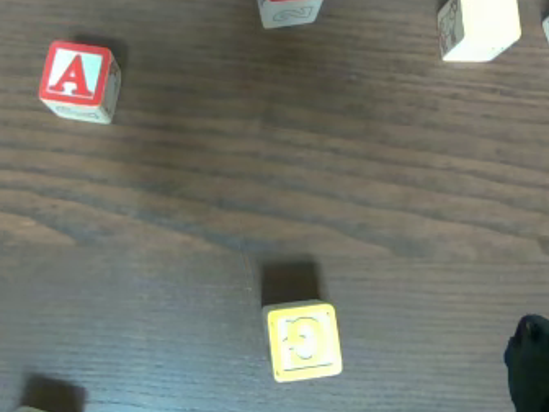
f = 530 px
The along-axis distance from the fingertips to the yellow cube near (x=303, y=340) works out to 10.2 centimeters.
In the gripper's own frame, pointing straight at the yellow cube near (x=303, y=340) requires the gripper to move down.
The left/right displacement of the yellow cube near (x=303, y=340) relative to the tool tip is 2.7 centimeters to the right.
